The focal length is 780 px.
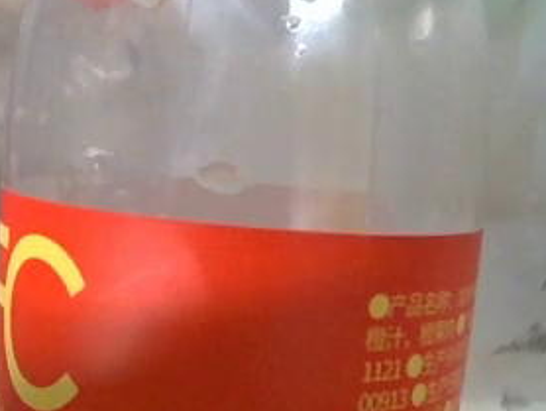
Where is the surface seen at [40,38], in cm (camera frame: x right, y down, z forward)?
(-2.3, -1.7, 7.6)

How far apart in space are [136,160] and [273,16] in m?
0.017

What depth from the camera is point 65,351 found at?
68mm

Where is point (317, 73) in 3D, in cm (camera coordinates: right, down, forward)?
(0.4, -1.1, 6.8)

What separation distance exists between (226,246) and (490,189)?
16.4 cm

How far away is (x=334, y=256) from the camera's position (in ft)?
0.220

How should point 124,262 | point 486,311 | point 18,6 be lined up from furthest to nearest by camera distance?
1. point 18,6
2. point 486,311
3. point 124,262

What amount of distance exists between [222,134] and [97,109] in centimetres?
1.2

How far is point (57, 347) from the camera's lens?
0.068 m

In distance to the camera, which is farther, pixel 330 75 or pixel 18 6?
pixel 18 6

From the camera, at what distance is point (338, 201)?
6.8 cm

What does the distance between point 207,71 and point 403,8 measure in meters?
0.019

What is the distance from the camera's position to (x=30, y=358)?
0.070 m

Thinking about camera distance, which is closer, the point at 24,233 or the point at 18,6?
the point at 24,233

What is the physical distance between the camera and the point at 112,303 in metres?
0.066

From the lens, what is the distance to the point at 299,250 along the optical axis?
6.7cm

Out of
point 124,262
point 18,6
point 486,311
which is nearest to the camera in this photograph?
point 124,262

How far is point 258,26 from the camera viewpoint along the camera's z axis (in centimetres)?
6.8

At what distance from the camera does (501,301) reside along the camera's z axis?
0.212 metres

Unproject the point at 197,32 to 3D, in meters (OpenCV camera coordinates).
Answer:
(-0.007, -0.015, 0.068)

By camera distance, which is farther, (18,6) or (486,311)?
(18,6)
